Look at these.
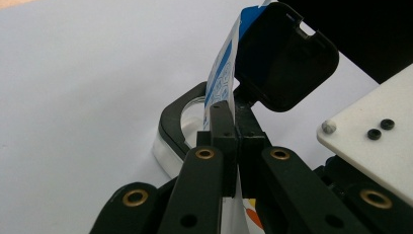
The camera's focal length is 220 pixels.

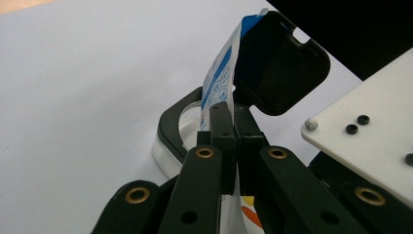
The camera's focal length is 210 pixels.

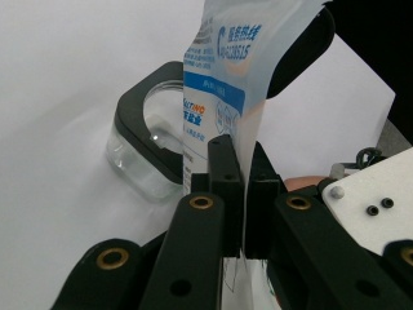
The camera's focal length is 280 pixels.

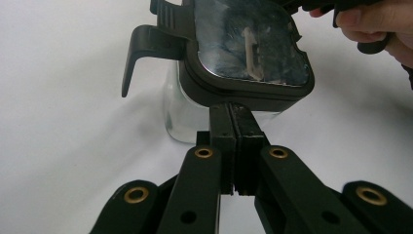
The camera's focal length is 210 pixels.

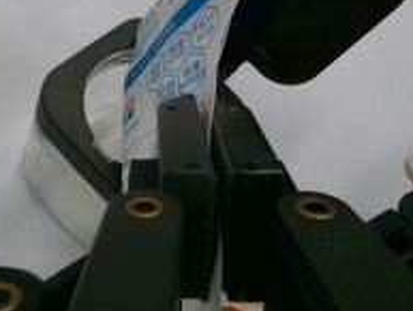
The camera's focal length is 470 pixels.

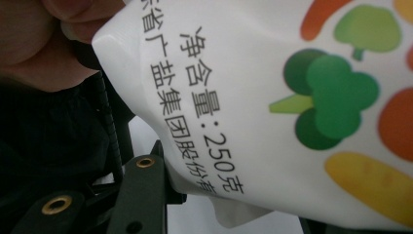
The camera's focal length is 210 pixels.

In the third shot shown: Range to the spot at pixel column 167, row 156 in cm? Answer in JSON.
{"value_cm": 17.4}
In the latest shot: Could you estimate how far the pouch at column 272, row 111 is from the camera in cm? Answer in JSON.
{"value_cm": 5.3}
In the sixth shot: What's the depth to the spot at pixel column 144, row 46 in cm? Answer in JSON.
{"value_cm": 6.4}
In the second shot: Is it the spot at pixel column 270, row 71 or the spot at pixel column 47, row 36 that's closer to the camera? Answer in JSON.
{"value": "spot at pixel column 270, row 71"}
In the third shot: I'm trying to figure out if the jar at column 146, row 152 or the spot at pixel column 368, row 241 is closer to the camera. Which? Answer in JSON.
{"value": "spot at pixel column 368, row 241"}
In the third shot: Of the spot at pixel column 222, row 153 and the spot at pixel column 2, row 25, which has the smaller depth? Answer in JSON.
{"value": "spot at pixel column 222, row 153"}
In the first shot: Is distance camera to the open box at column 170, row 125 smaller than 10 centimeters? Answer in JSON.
{"value": false}
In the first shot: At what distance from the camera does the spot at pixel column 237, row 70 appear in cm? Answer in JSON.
{"value_cm": 20.3}
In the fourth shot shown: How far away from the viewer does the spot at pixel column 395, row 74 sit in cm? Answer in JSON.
{"value_cm": 30.6}
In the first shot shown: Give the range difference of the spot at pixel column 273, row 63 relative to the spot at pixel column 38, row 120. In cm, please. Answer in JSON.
{"value_cm": -4.2}
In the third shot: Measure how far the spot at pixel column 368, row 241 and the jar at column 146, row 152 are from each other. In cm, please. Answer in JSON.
{"value_cm": 12.6}
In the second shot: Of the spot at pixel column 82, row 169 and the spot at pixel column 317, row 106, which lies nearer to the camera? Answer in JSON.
{"value": "spot at pixel column 82, row 169"}
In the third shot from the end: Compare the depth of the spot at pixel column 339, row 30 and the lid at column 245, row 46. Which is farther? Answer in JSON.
{"value": "spot at pixel column 339, row 30"}
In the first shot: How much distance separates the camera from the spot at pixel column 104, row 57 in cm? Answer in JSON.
{"value_cm": 28.0}
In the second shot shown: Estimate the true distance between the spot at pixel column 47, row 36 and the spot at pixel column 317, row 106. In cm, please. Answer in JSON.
{"value_cm": 41.6}
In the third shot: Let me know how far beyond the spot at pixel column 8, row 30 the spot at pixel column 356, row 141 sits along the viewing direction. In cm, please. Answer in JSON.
{"value_cm": 14.6}
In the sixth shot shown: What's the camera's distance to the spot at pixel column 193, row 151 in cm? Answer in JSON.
{"value_cm": 6.7}
